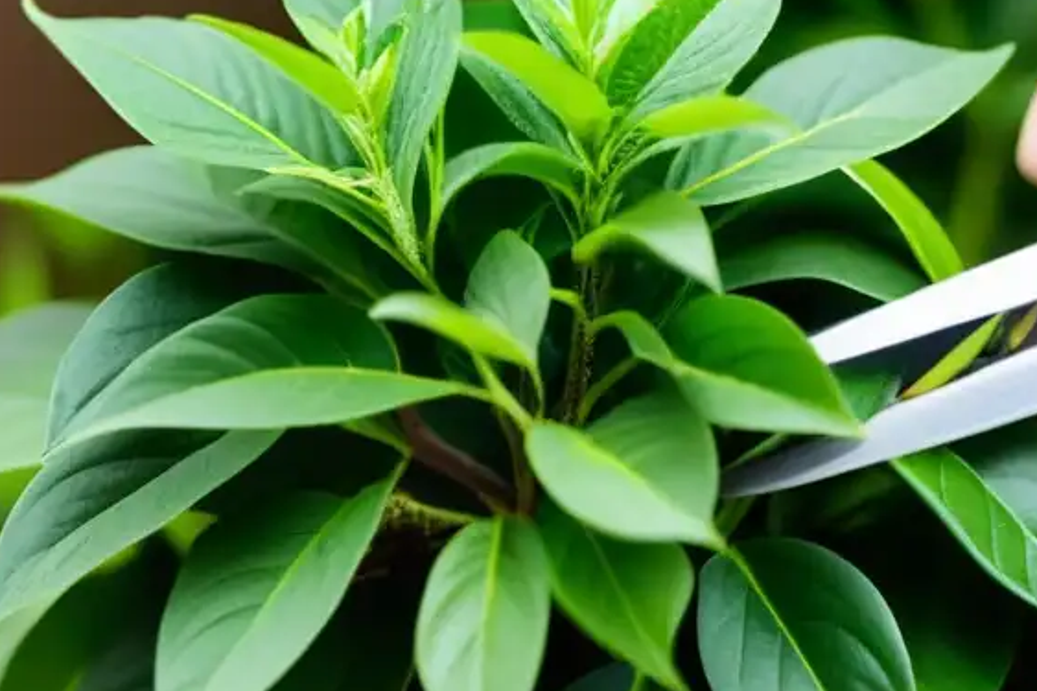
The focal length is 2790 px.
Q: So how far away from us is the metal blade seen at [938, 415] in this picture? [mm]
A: ~476 millimeters
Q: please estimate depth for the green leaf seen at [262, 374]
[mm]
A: ~439 millimeters
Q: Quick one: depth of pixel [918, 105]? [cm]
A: ~49.0 centimeters
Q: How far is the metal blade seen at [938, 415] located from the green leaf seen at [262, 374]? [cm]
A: ~11.3 centimeters
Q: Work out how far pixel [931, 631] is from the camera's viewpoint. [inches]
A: ~19.5 inches
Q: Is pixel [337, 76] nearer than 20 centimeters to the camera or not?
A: no
